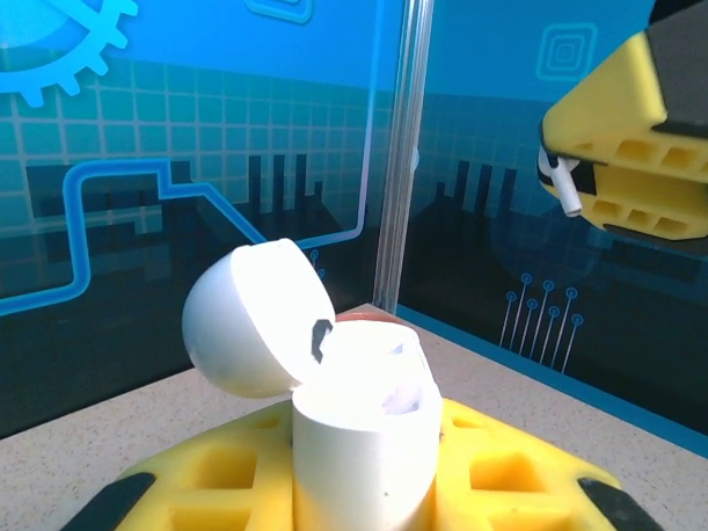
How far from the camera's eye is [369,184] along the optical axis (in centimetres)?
83.1

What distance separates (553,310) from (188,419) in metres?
0.561

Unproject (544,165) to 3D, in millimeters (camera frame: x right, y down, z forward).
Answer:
(73, -39, 173)

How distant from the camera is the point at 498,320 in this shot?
79.1 cm

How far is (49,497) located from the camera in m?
0.429

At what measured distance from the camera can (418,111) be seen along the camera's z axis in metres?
0.808

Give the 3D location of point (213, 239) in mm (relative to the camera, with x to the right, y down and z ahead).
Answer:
(-194, -36, 626)

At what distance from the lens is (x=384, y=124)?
813 mm

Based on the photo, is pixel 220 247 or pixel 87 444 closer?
pixel 87 444

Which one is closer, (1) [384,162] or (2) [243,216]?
(2) [243,216]

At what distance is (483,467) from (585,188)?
138 mm

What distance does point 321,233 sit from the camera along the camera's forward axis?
77.6 centimetres

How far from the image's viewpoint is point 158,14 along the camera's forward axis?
49.5cm

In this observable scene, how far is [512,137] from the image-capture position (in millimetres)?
710

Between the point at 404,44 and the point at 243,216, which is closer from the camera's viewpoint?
the point at 243,216

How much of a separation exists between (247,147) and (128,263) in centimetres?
21.9

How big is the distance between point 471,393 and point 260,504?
2.083ft

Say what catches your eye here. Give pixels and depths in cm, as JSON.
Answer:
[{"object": "thin stem", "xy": [564, 187], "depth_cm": 15.6}, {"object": "white charging case", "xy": [365, 449], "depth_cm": 5.5}]
